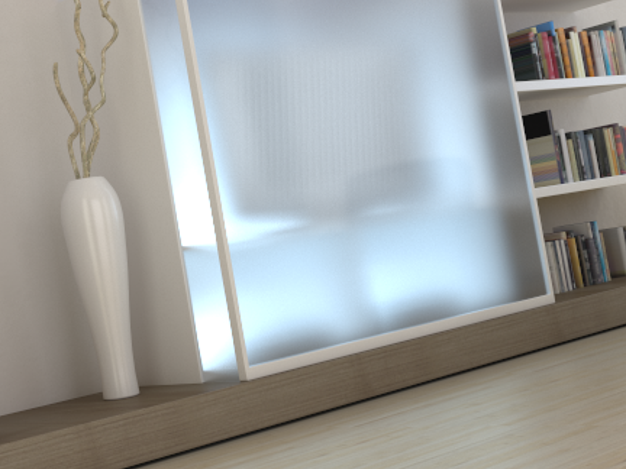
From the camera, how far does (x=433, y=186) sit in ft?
15.8

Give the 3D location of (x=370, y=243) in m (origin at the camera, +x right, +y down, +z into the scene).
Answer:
(0.20, 0.03, 4.53)

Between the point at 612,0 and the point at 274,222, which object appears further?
the point at 612,0

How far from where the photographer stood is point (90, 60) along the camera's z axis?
4430 millimetres

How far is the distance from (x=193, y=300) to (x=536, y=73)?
2.32 meters

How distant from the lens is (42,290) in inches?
171

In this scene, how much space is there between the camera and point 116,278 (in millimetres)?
4097

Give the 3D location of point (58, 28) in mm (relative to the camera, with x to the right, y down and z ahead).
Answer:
(-910, -741, 4530)

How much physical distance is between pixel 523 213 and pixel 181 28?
1.75 metres

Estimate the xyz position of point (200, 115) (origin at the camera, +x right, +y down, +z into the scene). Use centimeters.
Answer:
(-36, -38, 406)

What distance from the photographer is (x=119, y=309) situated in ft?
13.5

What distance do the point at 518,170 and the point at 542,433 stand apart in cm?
207

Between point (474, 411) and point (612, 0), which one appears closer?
point (474, 411)

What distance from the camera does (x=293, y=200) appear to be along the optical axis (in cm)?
429

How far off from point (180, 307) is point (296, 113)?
2.50 ft

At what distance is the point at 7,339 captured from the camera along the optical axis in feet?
13.9

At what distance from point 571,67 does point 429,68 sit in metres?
1.42

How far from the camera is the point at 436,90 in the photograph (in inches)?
193

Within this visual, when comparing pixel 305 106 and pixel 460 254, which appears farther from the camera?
pixel 460 254

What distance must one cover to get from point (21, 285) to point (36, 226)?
0.72 ft

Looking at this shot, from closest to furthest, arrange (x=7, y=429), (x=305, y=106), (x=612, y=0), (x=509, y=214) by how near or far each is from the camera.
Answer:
1. (x=7, y=429)
2. (x=305, y=106)
3. (x=509, y=214)
4. (x=612, y=0)

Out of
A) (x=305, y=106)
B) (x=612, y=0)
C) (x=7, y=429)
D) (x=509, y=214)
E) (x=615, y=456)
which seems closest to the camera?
(x=615, y=456)

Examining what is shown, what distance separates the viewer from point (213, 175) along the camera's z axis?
406 cm
